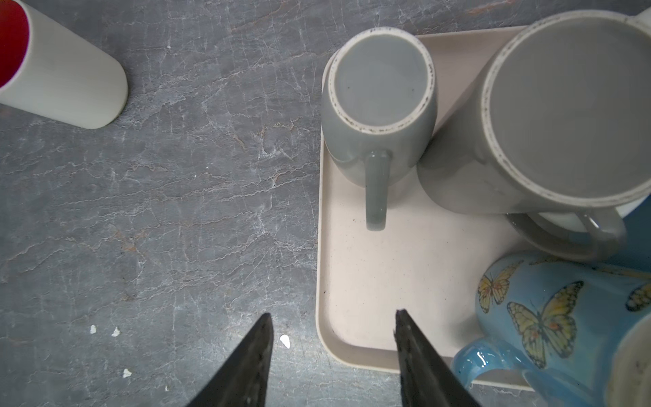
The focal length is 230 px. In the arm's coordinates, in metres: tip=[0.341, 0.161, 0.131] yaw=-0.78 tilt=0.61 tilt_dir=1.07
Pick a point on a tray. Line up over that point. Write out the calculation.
Tray: at (387, 282)
Where the gripper would land: (355, 269)
Gap right in the image ≈ 0.028 m
Gap up in the image ≈ -0.009 m
Image right, in the arm's axes = (cos(yaw), sin(yaw)) = (cos(-0.78), sin(-0.78)) = (0.711, -0.703)
Image up, in the arm's axes = (-sin(yaw), cos(yaw)) = (0.703, 0.711)
Move = gap right · image right + gap up · image up = 0.028 · (0.711, -0.703) + (-0.009) · (0.703, 0.711) = (0.014, -0.026) m
Target = tip + move = (0.341, 0.161) + (0.014, -0.026) = (0.355, 0.135) m
Length of the move = √(0.014² + (-0.026)²) = 0.030 m
Lined up already (within 0.02 m)? 0.030 ≥ 0.02, so no
